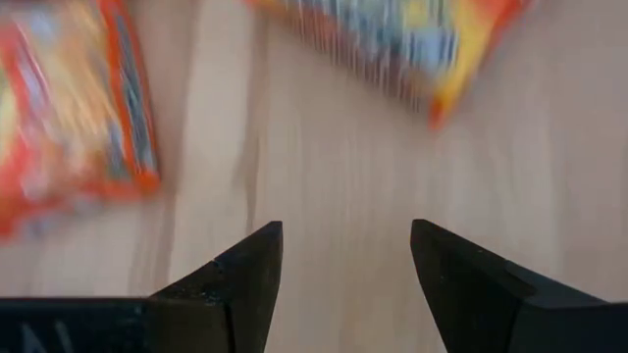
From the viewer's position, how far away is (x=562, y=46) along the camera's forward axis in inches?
5.68

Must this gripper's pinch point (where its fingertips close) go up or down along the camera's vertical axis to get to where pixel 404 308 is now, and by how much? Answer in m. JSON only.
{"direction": "down", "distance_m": 0.039}

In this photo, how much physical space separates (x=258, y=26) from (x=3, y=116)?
0.150 meters

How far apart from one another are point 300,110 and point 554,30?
4.95 inches

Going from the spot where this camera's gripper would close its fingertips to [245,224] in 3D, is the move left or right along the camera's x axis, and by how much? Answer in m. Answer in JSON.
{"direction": "left", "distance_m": 0.046}

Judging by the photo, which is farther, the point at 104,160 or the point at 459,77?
the point at 104,160

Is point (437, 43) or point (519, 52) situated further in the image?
point (519, 52)

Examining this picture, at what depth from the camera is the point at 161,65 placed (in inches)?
7.75

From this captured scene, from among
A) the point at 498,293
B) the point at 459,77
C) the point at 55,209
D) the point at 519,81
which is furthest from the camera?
the point at 55,209

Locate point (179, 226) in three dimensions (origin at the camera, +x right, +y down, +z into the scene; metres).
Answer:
(-0.075, 0.026, 0.173)

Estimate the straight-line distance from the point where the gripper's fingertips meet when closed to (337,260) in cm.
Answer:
4.5

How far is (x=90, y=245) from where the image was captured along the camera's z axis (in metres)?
0.184

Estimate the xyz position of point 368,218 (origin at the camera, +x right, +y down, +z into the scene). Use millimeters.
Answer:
(25, 19, 150)

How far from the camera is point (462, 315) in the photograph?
7.5 centimetres

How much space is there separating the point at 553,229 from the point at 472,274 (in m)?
0.089

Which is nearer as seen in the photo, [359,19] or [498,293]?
[498,293]

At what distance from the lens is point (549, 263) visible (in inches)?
5.11

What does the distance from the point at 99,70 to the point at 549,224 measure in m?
0.232

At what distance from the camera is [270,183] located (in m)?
0.165

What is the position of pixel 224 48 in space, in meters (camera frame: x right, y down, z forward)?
(-0.054, -0.078, 0.188)

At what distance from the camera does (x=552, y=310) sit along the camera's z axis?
5.0 centimetres

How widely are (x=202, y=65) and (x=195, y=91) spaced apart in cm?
1.7

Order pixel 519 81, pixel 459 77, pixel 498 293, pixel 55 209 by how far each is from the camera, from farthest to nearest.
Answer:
1. pixel 55 209
2. pixel 519 81
3. pixel 459 77
4. pixel 498 293

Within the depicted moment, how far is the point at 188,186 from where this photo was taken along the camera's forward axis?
6.93 inches

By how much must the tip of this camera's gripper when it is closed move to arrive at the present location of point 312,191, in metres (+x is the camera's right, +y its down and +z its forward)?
(-0.012, -0.012, 0.050)

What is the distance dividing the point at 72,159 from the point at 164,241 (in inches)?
2.39

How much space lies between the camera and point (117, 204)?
18.5 cm
